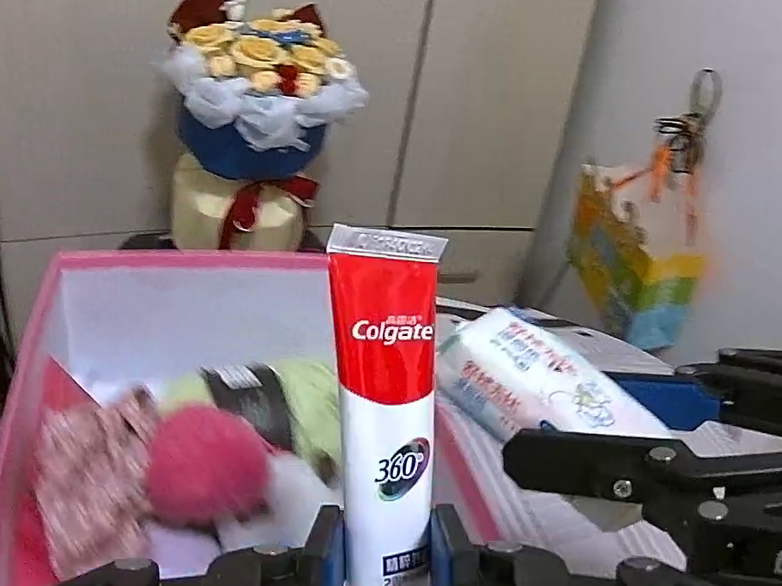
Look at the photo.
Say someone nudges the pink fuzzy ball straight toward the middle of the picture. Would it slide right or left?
right
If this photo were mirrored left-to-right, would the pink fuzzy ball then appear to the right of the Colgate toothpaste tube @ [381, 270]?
yes
